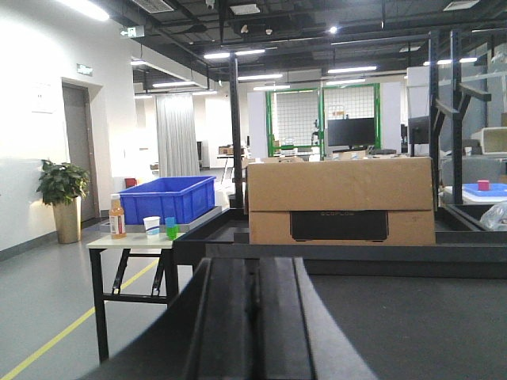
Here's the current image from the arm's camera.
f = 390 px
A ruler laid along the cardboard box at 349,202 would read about 0.5 m.
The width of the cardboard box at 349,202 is 0.2 m.
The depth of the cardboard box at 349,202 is 1.0 m.
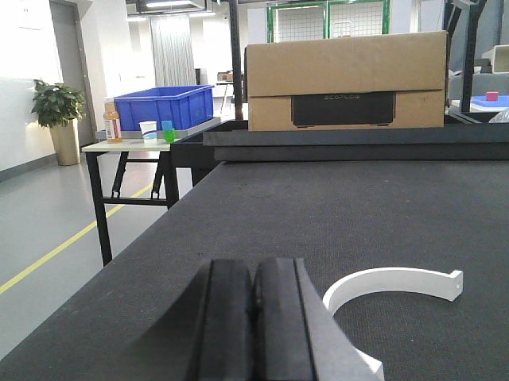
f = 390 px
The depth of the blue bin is 1.7 m.
